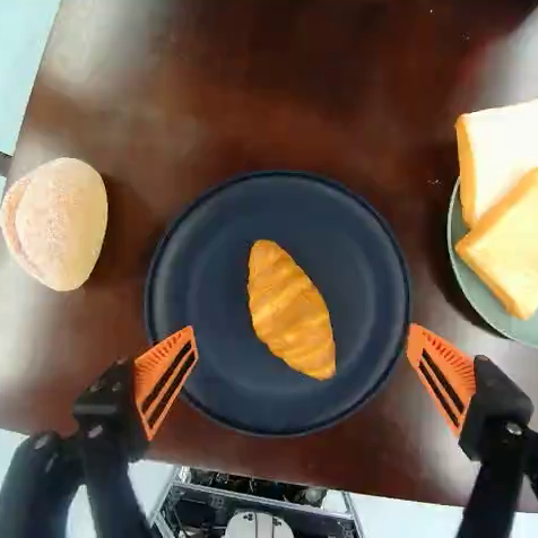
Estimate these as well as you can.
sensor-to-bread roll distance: 20.7 centimeters
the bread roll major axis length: 10.5 centimeters
